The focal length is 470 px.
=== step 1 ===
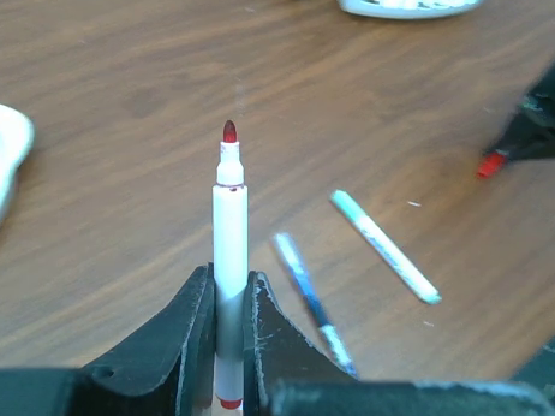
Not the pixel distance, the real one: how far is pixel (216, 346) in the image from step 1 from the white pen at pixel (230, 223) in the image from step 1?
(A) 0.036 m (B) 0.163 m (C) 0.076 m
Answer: A
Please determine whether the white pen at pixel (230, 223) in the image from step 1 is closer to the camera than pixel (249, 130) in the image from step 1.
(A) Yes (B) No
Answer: A
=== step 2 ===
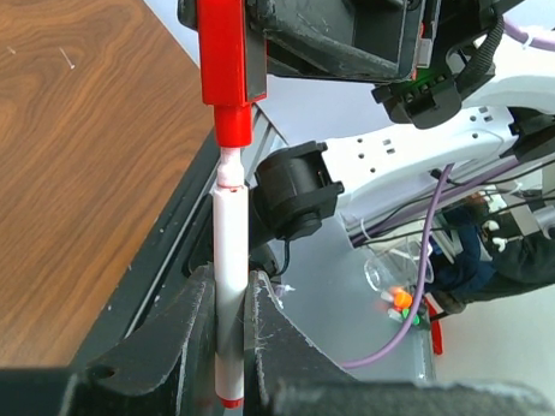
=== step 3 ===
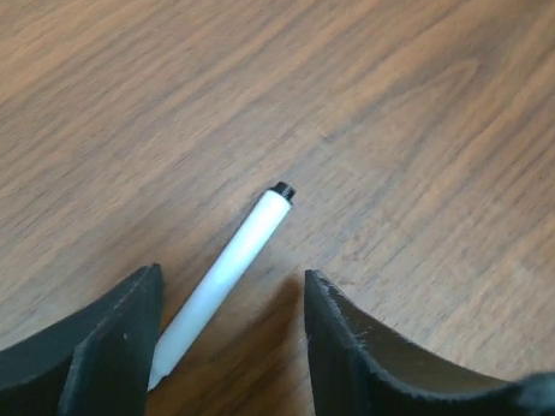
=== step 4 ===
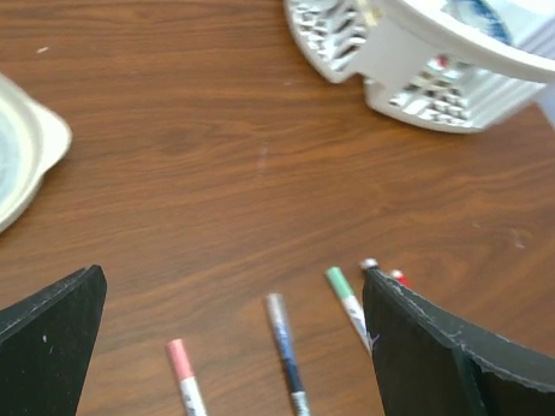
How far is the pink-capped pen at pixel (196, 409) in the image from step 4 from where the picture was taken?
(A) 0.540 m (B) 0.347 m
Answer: B
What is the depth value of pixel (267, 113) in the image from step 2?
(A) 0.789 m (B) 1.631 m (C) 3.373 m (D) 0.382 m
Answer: A
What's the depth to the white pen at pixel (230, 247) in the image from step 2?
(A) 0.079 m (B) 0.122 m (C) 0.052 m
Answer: B
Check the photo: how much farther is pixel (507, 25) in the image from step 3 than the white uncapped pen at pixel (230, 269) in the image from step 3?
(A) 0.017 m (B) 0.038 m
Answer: B
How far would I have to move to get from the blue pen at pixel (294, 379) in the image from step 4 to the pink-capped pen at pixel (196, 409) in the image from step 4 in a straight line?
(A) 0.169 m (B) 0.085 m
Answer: B
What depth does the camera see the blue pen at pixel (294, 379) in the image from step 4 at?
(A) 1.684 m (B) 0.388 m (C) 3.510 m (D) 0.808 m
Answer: B
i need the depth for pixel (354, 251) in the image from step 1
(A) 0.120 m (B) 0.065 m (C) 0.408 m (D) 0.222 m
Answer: C
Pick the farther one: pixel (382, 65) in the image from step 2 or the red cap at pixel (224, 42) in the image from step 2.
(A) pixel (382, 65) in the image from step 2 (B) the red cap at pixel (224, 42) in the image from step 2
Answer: A
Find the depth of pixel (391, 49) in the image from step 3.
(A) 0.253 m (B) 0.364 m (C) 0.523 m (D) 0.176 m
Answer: D
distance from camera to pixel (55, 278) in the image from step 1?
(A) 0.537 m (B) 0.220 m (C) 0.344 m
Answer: C
